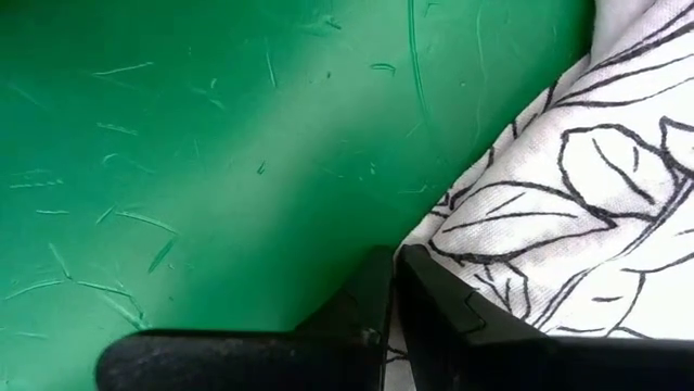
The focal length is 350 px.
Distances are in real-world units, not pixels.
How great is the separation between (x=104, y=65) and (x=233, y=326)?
81 mm

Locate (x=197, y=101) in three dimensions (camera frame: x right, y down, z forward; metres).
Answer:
(-0.042, -0.027, 0.097)

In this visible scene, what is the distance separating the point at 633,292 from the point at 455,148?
6.8 centimetres

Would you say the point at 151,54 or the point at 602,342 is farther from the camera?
the point at 151,54

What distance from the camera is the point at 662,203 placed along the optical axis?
0.324 feet

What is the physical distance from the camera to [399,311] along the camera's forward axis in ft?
0.318

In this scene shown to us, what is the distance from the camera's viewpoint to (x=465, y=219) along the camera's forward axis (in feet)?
0.328

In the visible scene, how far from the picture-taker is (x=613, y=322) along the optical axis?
0.104 m

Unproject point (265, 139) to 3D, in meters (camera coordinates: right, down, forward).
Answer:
(-0.024, -0.017, 0.099)

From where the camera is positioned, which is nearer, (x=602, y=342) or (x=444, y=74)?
(x=602, y=342)

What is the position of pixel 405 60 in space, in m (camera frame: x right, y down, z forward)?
(0.016, -0.040, 0.100)

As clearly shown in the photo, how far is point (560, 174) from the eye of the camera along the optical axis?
3.86 inches

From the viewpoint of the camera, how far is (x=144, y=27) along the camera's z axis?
0.309ft

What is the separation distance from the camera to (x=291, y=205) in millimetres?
102

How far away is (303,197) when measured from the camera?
0.102 metres

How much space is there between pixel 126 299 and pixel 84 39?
0.073 m

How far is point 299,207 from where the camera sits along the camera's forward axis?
0.102 meters

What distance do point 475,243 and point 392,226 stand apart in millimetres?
24

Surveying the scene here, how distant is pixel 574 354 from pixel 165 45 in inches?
4.35

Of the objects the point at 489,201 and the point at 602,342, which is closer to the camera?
the point at 602,342

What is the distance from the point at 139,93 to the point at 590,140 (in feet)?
0.414
